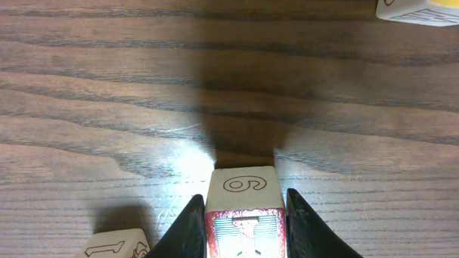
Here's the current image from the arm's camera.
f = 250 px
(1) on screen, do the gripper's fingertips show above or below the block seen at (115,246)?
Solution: Above.
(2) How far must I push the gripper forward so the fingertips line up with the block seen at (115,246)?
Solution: 0.5 in.
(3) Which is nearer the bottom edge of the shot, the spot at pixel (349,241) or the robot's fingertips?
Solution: The spot at pixel (349,241).
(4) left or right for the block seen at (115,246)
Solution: Left.
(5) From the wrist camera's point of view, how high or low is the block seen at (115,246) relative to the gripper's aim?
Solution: 1.3 in down.
